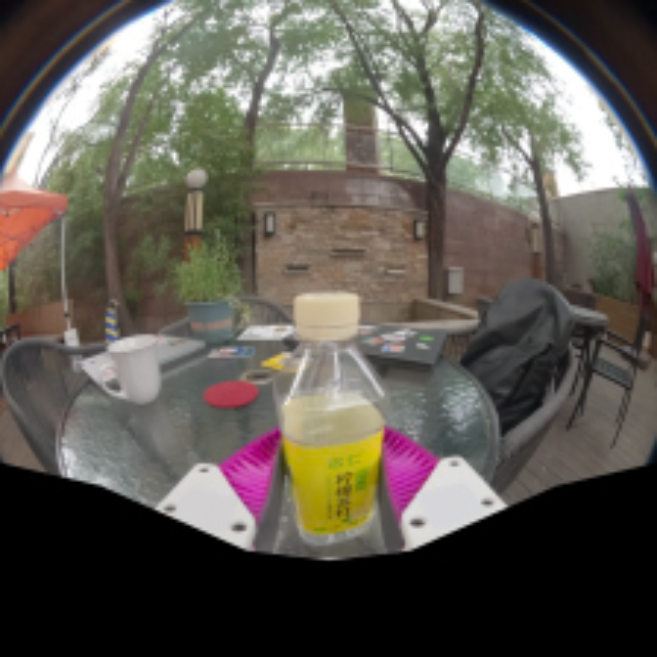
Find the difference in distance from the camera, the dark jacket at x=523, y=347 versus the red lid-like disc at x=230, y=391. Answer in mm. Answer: Depth difference is 93 mm.
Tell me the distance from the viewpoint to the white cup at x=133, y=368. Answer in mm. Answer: 279 mm from the camera.
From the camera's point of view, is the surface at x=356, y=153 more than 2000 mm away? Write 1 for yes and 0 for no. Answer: 1
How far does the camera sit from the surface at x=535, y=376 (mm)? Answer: The surface at x=535, y=376 sits about 408 mm away.
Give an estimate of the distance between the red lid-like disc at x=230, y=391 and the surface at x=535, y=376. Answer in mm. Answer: Looks like 598 mm.
